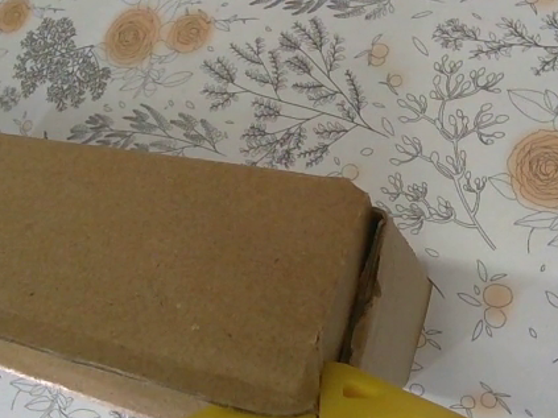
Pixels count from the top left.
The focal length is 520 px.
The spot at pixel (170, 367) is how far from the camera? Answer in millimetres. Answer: about 84 mm
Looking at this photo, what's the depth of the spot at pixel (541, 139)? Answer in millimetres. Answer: about 239 mm
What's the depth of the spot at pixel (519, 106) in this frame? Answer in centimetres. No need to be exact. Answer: about 25 cm
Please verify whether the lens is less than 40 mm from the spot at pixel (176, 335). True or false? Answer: false
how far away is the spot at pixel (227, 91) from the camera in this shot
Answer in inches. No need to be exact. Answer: about 12 in
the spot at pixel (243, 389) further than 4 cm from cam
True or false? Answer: true
